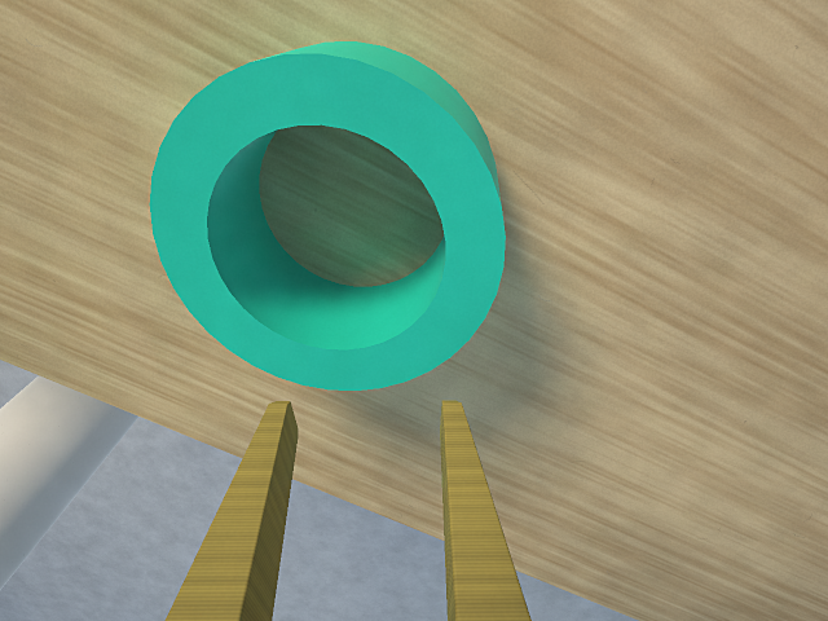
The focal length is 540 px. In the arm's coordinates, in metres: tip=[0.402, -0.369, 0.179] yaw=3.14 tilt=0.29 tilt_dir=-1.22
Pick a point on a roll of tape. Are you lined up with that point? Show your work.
Roll of tape: at (264, 280)
Where the gripper would land: (412, 237)
Gap right in the picture ≈ -0.054 m
Gap up in the picture ≈ -0.008 m
Picture right, in the arm's axes = (cos(yaw), sin(yaw)) = (cos(3.14), sin(3.14)) = (-1.000, 0.002)
Picture up, in the arm's axes = (-sin(yaw), cos(yaw)) = (-0.002, -1.000)
Move = gap right × picture right + gap up × picture up = -0.054 × (-1.000, 0.002) + (-0.008) × (-0.002, -1.000) = (0.054, 0.008) m
New position = tip + move = (0.402, -0.369) + (0.054, 0.008) = (0.456, -0.361) m
Distance to move = √(0.054² + 0.008²) = 0.055 m
Lined up (within 0.02 m)? 0.055 ≥ 0.02, so no
